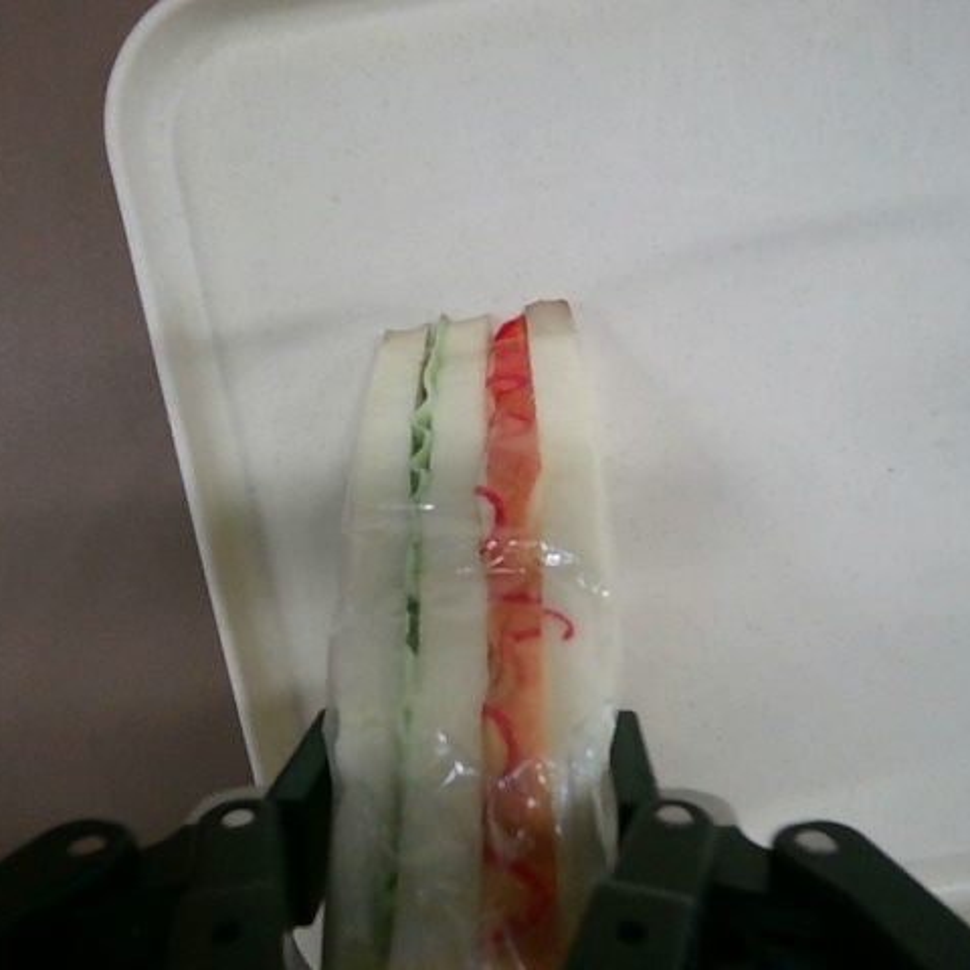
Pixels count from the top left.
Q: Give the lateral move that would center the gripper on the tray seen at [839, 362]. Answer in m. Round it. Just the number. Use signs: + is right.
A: +0.09
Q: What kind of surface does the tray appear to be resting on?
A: a plain brownish surface
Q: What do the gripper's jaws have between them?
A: a plastic-wrapped sandwich
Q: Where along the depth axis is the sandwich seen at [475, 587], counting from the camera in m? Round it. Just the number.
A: 0.14
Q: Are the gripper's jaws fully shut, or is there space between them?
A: partly open, with space between them
